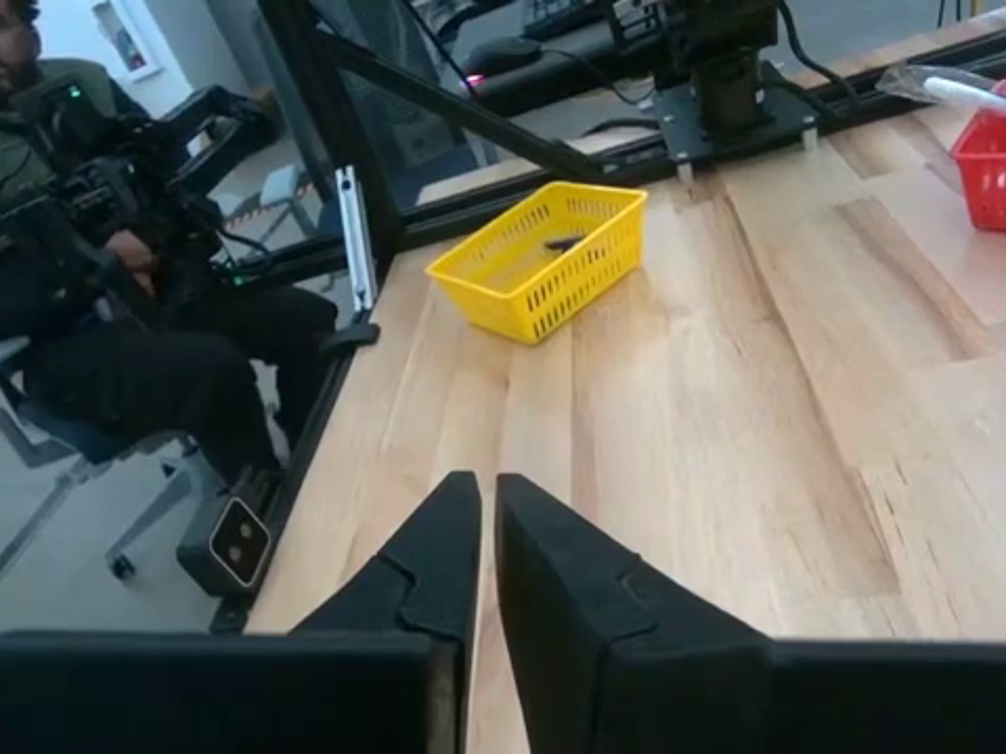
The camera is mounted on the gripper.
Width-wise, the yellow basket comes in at 165 millimetres.
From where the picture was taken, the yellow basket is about 476 millimetres away.
